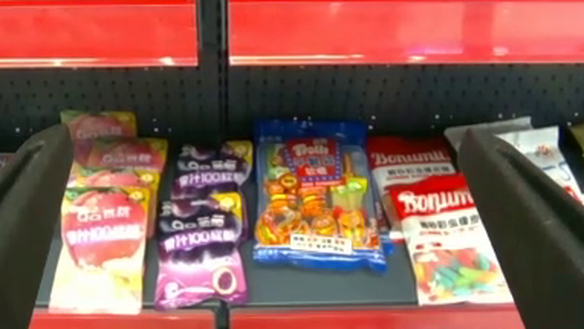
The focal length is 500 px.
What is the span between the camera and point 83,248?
23.25 inches

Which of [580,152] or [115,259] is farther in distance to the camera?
[580,152]

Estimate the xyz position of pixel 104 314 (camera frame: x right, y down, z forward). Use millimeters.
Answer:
(-221, 177, 568)

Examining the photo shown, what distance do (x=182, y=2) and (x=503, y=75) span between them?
23.17 inches

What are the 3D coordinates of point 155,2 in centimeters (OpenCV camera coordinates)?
(-7.9, -9.2, 28.1)

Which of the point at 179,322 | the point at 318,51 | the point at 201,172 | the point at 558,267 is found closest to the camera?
the point at 558,267

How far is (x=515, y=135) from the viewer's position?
74.0 centimetres

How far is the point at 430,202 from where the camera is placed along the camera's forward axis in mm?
671

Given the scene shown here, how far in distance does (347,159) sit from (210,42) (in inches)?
17.29

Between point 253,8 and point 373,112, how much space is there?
1.669 ft

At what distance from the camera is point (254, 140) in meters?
0.727

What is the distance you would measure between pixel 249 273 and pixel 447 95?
39.1 centimetres

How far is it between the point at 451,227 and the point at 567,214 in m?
0.576

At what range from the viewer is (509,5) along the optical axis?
0.303 metres

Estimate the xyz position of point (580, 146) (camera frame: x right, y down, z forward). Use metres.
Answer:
(0.426, -0.027, 0.814)

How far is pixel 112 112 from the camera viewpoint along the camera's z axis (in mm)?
721

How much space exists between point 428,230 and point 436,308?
94mm

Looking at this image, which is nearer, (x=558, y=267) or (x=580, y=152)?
(x=558, y=267)

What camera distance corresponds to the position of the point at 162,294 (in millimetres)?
579

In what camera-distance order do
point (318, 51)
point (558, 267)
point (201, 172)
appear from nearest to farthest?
point (558, 267)
point (318, 51)
point (201, 172)

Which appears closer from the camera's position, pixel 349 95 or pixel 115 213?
pixel 115 213

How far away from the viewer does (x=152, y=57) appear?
0.292 meters

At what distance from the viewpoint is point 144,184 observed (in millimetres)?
662
